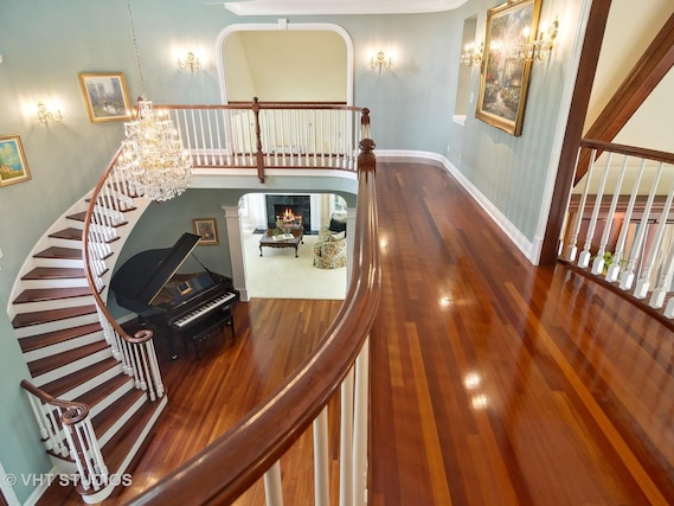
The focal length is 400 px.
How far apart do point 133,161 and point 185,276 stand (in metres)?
3.52

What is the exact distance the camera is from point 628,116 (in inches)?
131

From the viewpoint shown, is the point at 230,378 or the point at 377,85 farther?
the point at 377,85

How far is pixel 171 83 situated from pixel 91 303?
4213mm

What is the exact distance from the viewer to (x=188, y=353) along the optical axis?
266 inches

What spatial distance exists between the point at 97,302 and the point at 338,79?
7.83m

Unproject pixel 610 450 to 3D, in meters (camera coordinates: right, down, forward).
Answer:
(1.06, 0.77, 1.52)

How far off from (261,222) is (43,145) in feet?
26.0

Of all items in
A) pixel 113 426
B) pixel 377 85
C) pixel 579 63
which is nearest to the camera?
pixel 579 63

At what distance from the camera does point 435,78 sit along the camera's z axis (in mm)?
6966

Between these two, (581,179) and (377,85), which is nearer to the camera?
(581,179)

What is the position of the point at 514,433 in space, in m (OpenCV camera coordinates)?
(0.73, 0.74, 1.61)

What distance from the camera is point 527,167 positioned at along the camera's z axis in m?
3.39

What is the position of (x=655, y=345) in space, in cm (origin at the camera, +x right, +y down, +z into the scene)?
(174, 50, 213)

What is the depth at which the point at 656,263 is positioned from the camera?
15.3ft

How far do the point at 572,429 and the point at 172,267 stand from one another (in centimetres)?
570

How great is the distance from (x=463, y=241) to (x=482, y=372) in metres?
1.89

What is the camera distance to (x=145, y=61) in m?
7.20

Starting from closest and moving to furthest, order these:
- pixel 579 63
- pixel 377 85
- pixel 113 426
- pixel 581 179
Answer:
pixel 579 63, pixel 581 179, pixel 113 426, pixel 377 85

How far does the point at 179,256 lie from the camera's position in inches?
241

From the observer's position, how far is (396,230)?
3.87 meters

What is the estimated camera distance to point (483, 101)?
467 cm

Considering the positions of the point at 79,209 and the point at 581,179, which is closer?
the point at 581,179
